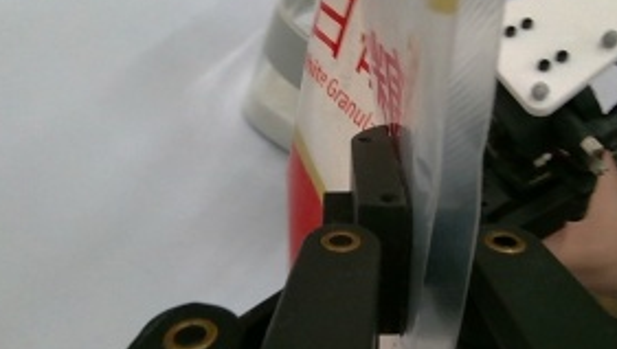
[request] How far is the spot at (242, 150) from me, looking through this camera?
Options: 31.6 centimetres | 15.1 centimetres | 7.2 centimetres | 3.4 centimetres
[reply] 31.6 centimetres
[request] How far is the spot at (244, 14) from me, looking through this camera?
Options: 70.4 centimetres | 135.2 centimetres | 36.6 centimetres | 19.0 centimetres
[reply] 36.6 centimetres
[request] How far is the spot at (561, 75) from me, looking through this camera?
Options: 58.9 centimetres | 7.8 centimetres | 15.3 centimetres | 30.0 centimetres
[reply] 15.3 centimetres
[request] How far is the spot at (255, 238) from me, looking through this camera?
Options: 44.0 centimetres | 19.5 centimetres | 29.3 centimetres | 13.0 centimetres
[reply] 29.3 centimetres
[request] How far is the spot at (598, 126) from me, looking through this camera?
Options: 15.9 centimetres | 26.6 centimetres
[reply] 15.9 centimetres
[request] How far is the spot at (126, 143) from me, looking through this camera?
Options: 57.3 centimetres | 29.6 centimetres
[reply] 29.6 centimetres
